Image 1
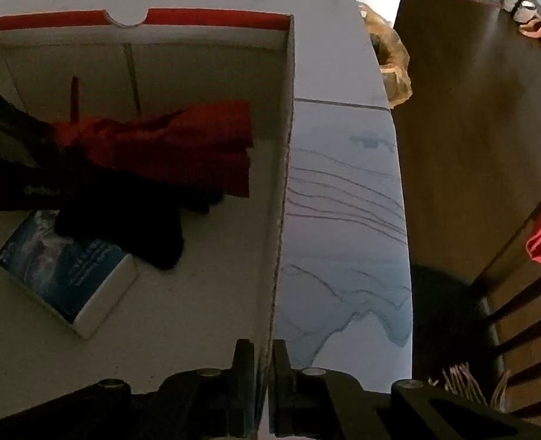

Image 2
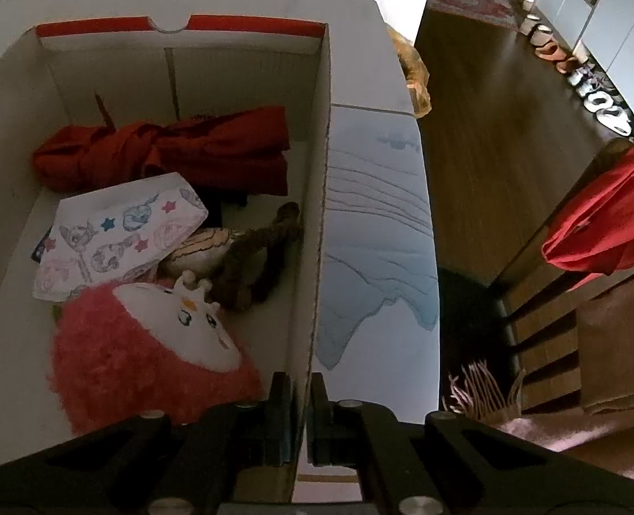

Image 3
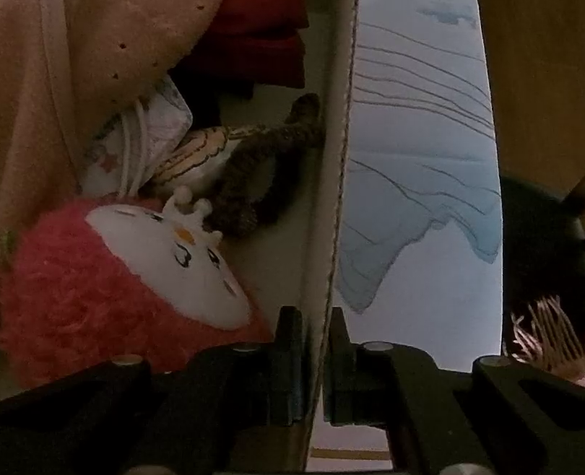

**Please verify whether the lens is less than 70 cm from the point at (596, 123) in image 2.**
No.

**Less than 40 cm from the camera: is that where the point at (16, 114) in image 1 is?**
Yes.

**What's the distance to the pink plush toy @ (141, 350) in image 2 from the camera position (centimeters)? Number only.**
14.0

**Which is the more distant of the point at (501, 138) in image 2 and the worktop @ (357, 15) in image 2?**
point at (501, 138) in image 2

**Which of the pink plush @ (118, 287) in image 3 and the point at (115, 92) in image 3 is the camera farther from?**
point at (115, 92) in image 3

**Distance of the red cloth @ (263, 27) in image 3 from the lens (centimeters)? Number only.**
21.0

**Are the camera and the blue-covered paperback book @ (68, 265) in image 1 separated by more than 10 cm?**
Yes.

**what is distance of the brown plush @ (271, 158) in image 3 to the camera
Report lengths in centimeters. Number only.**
22.8

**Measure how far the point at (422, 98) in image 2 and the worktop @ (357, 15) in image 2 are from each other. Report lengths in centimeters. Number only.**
75.7

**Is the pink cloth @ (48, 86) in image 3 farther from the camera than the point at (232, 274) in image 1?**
No.

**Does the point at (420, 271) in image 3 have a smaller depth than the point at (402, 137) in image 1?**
Yes.

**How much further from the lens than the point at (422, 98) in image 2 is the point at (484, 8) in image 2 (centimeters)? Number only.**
98.7

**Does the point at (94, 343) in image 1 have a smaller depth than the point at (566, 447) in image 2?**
Yes.

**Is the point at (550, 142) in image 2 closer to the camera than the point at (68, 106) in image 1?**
No.

